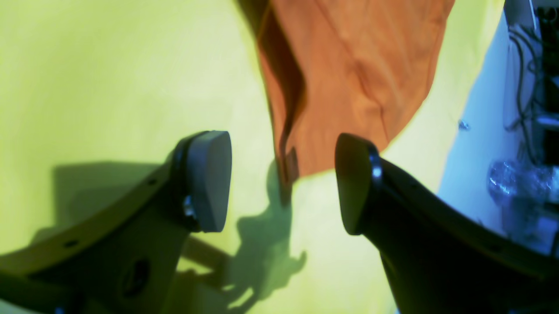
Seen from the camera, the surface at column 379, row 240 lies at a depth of 8cm.
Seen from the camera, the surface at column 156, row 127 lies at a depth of 11cm.
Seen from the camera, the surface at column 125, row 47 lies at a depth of 10cm.
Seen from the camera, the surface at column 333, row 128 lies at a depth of 19cm.
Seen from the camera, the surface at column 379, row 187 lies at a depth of 8cm.
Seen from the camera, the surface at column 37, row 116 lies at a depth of 8cm.
